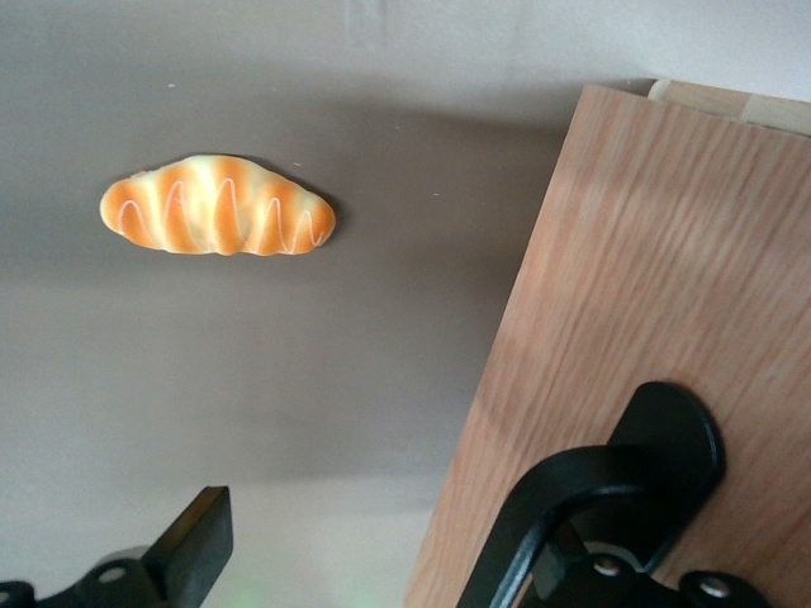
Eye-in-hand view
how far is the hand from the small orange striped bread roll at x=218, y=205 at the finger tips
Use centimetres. about 19.6 centimetres
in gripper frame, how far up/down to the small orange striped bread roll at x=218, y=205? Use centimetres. up by 9.2 centimetres
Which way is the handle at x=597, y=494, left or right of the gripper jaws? right
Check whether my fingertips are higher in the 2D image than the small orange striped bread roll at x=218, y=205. no
